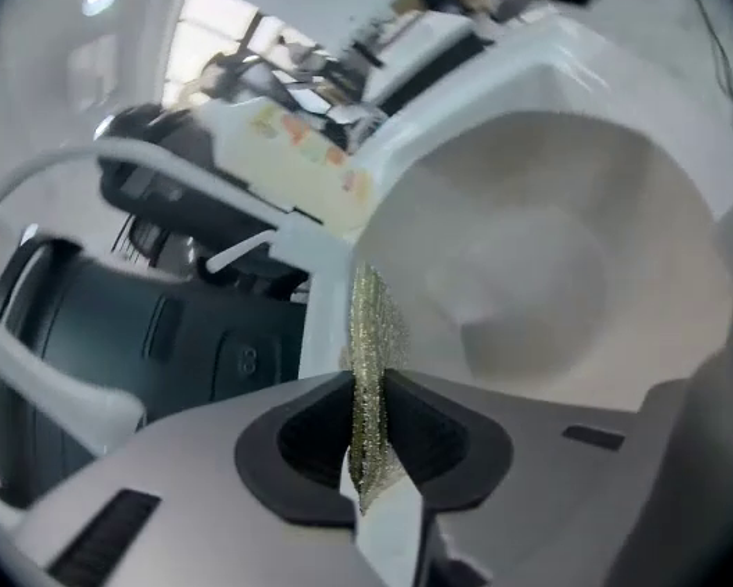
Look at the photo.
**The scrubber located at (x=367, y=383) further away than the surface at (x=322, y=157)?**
No

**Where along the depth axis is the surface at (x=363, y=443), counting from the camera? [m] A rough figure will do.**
0.10

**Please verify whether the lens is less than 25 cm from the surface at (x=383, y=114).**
No

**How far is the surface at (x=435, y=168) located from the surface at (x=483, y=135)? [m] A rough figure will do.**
0.06

